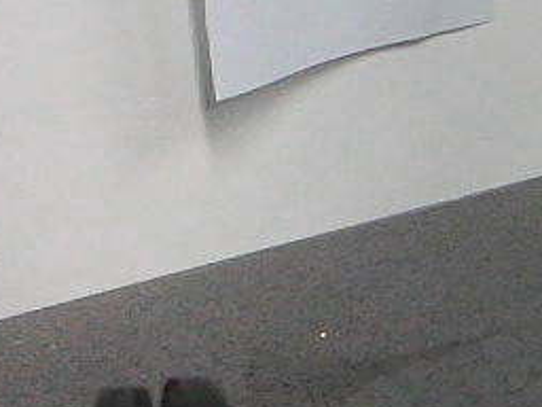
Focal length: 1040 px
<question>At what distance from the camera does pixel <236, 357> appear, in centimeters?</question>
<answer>That's 56 centimeters.</answer>
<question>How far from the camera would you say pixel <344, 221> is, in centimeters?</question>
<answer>About 69 centimeters from the camera.</answer>
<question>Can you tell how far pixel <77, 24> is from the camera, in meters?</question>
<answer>I'd say 0.59 meters.</answer>
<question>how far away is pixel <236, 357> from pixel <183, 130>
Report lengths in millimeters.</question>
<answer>Estimated: 149 millimeters.</answer>
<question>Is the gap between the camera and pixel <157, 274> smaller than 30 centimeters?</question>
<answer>No.</answer>
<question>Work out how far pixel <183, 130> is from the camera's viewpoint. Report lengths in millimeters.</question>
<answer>Around 634 millimeters.</answer>
